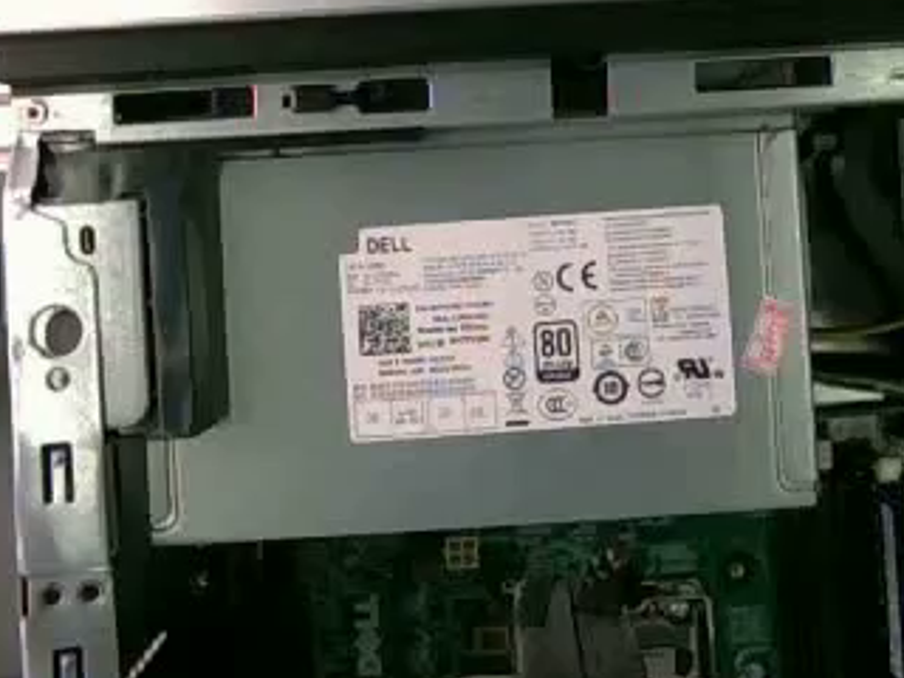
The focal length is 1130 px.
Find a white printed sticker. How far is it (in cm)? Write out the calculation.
Location: (577, 317)
Edge pixels: (346, 337), (726, 311)
Span in pixels = sqrt((726 - 346)^2 + (337 - 311)^2) = 381 px
True span: about 7.6 cm
Depth = focal length * true span / span in pixels = 1130 * 7.6 / 381 = 22.5 cm
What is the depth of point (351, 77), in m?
0.215
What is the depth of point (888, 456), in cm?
36.0
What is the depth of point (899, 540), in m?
0.347
